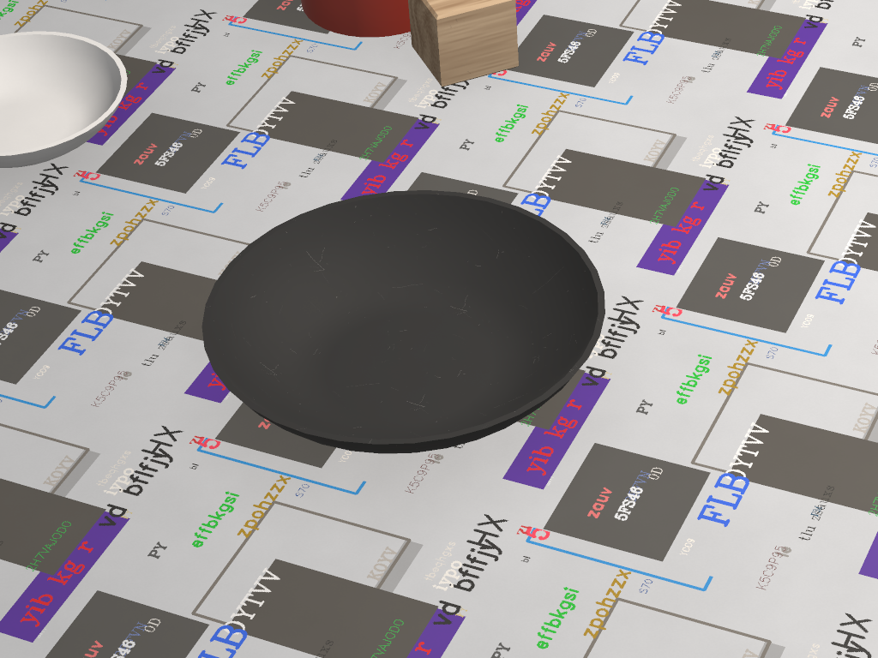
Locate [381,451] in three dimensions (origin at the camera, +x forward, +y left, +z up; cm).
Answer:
(97.5, 2.4, -5.0)

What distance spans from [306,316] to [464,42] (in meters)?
0.211

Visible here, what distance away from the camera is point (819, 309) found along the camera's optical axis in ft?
3.510

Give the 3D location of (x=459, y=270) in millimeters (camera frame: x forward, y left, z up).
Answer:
(1088, -9, 27)

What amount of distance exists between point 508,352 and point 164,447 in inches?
6.16

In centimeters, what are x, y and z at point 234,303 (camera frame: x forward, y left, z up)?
(105.4, 9.0, 1.1)

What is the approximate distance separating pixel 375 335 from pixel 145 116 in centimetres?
22.7

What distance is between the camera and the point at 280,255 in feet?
3.541

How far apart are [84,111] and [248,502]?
0.309 meters

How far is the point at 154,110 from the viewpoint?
1.228m

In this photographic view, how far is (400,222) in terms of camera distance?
109.6 centimetres

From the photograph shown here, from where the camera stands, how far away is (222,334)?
3.400 feet

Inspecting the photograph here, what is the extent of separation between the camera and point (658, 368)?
1.045m

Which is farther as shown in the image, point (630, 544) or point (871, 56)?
point (871, 56)

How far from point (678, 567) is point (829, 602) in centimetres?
6.1

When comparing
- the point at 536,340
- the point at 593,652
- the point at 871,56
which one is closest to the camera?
the point at 593,652

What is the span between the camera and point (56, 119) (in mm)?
1220

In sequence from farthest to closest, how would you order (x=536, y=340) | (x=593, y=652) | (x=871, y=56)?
1. (x=871, y=56)
2. (x=536, y=340)
3. (x=593, y=652)

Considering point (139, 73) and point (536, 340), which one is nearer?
point (536, 340)

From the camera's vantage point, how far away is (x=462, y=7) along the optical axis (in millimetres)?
1206

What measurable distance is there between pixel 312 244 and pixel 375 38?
215mm

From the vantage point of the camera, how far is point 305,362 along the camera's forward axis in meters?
1.057
